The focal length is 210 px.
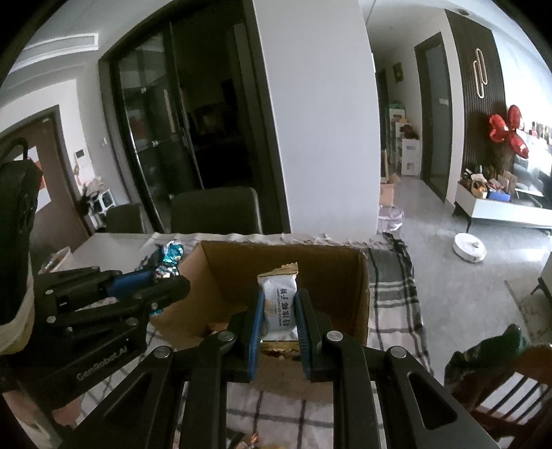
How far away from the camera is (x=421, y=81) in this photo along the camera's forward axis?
6.072 ft

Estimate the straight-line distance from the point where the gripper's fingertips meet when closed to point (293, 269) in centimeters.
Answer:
2.0

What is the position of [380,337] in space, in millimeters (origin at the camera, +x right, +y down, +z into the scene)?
(156, 153, 277)

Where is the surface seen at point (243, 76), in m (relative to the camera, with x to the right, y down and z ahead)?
(-0.235, -1.046, 1.081)

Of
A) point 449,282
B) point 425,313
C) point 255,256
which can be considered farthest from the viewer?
point 449,282

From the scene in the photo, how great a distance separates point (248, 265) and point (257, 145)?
121.3cm

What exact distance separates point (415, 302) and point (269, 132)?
1126mm

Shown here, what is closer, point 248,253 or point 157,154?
point 248,253

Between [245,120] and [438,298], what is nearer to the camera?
[438,298]

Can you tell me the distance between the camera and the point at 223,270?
0.32 m

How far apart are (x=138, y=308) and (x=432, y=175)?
3.32m

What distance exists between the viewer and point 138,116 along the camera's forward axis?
129.7 cm

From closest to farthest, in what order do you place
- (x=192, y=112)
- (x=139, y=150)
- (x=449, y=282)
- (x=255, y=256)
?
(x=255, y=256), (x=449, y=282), (x=192, y=112), (x=139, y=150)

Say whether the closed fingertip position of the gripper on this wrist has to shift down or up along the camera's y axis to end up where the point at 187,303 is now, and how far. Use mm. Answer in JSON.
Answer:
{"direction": "down", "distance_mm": 56}

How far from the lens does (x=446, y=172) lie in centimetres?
192.0

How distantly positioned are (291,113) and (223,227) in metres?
0.79

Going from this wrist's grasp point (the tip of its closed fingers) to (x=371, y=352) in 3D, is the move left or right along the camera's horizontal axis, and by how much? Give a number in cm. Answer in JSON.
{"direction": "right", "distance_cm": 3.5}

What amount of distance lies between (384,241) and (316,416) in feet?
1.30

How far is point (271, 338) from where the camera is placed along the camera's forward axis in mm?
105

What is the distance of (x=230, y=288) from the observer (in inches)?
13.45

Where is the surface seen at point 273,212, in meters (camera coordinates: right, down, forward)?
(-0.041, -0.181, 1.518)

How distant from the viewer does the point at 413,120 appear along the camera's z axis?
8.196 feet

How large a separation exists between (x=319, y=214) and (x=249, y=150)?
666 millimetres

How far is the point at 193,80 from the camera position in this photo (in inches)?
44.36

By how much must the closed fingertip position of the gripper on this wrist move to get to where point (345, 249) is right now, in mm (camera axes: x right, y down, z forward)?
(77, -23, 111)

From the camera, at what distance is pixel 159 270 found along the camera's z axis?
0.15 m

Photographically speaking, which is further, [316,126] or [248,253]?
[316,126]
